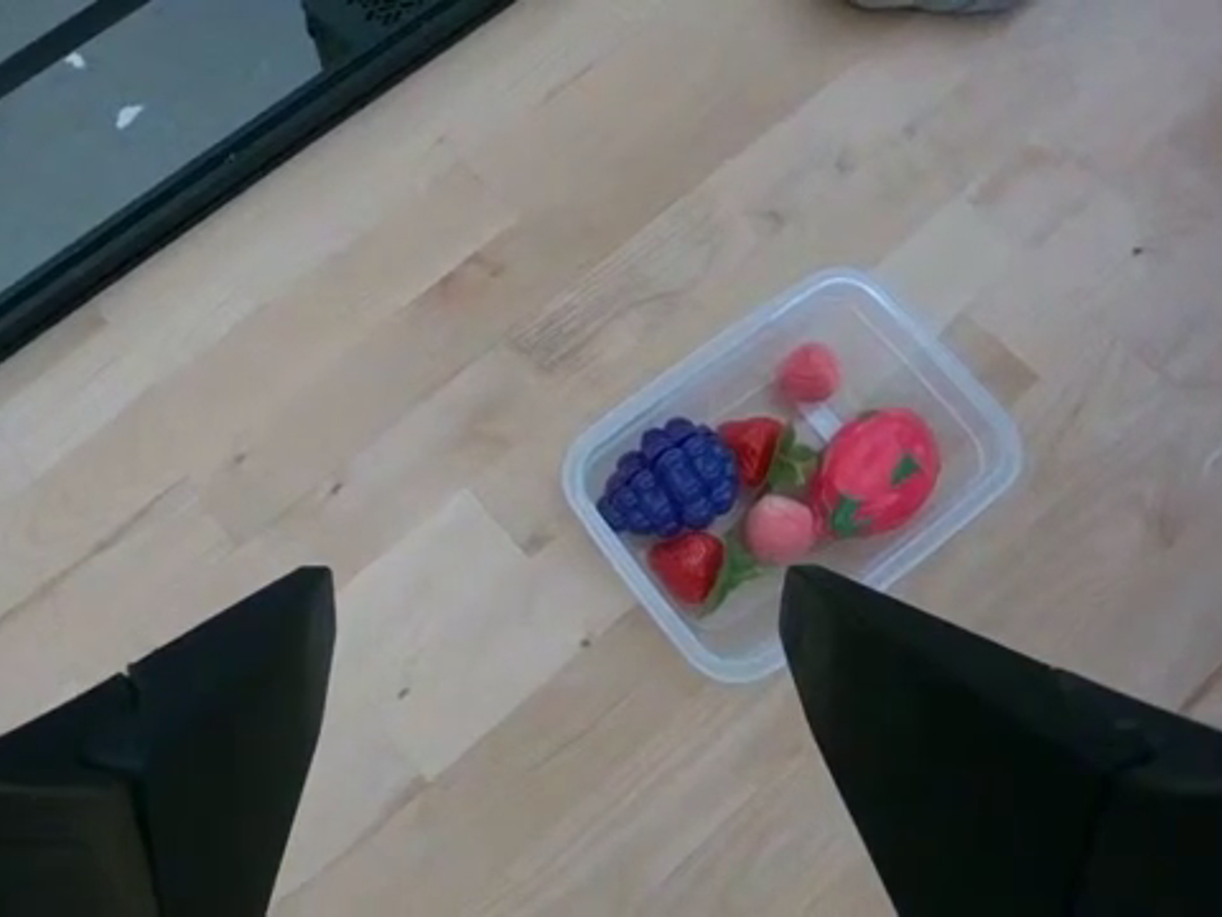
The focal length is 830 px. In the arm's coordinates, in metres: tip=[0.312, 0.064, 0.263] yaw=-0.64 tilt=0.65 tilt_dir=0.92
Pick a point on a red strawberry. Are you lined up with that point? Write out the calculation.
Red strawberry: at (701, 569)
Going straight down, the gripper lands at: (513, 690)
Offset right in the image ≈ 0.082 m
Offset up in the image ≈ 0.050 m
Image right, in the arm's axes = (cos(yaw), sin(yaw)) = (cos(-0.64), sin(-0.64)) = (0.802, -0.597)
Image up, in the arm's axes = (-sin(yaw), cos(yaw)) = (0.597, 0.802)
Move = offset right * image right + offset up * image up = 0.082 * (0.802, -0.597) + 0.050 * (0.597, 0.802) = (0.096, -0.009) m
Goal = tip + move = (0.312, 0.064) + (0.096, -0.009) = (0.408, 0.055) m
Length of the move = sqrt(0.096^2 + (-0.009)^2) = 0.096 m
Lined up (within 0.02 m)? 0.096 >= 0.02, so no
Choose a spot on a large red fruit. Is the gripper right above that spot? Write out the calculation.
Large red fruit: at (882, 459)
Going straight down, the gripper lands at: (513, 690)
Offset right in the image ≈ 0.154 m
Offset up in the image ≈ 0.091 m
Image right, in the arm's axes = (cos(yaw), sin(yaw)) = (cos(-0.64), sin(-0.64)) = (0.802, -0.597)
Image up, in the arm's axes = (-sin(yaw), cos(yaw)) = (0.597, 0.802)
Move = offset right * image right + offset up * image up = 0.154 * (0.802, -0.597) + 0.091 * (0.597, 0.802) = (0.178, -0.019) m
Goal = tip + move = (0.312, 0.064) + (0.178, -0.019) = (0.490, 0.045) m
Length of the move = sqrt(0.178^2 + (-0.019)^2) = 0.179 m
Lined up (within 0.02 m)? 0.179 >= 0.02, so no
